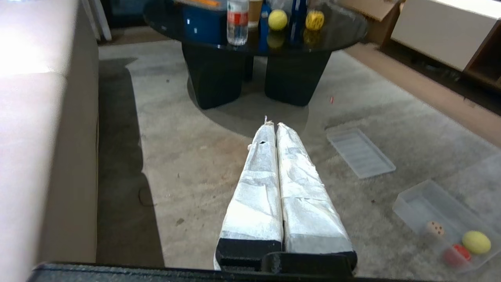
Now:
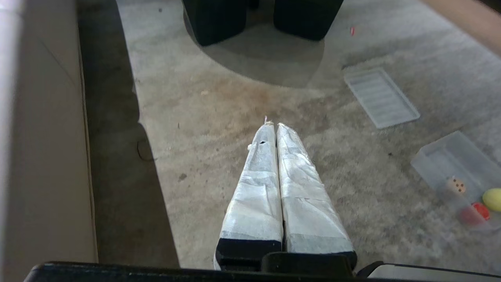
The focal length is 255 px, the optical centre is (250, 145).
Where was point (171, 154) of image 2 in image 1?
[170, 201]
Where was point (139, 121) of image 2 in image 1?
[142, 171]
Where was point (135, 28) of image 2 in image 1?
[145, 94]
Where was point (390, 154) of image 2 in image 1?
[372, 201]
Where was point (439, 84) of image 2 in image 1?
[410, 142]
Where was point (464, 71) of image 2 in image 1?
[428, 132]
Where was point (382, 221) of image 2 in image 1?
[371, 264]
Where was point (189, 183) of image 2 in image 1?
[186, 227]
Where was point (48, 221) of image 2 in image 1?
[67, 236]
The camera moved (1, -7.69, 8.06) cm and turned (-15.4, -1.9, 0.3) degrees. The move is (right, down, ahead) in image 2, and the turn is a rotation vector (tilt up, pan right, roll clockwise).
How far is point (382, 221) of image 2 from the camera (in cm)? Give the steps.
Same point in image 1: (371, 264)
Lens distortion: small
With the camera's turn undone = (371, 264) rotated by (15.4, 1.9, -0.3) degrees = (372, 189)
Disparity in y = 189 - 221 = -32 px
Pixels from centre = 189 - 145 = 44 px
Depth = (focal length · move down - pixels from centre · move ahead) / disparity = (255 · (-7.69) - 44 · 8.06) / (-32) = (-1960.95 - 354.64) / (-32) = -2315.59 / (-32) = 72.4 cm
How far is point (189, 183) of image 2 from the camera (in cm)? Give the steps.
Same point in image 1: (186, 227)
Lens distortion: small
With the camera's turn undone = (186, 227) rotated by (15.4, 1.9, -0.3) degrees = (198, 156)
Disparity in y = 156 - 183 = -27 px
Pixels from centre = 156 - 145 = 11 px
Depth = (focal length · move down - pixels from centre · move ahead) / disparity = (255 · (-7.69) - 11 · 8.06) / (-27) = (-1960.95 - 88.66) / (-27) = -2049.61 / (-27) = 75.9 cm
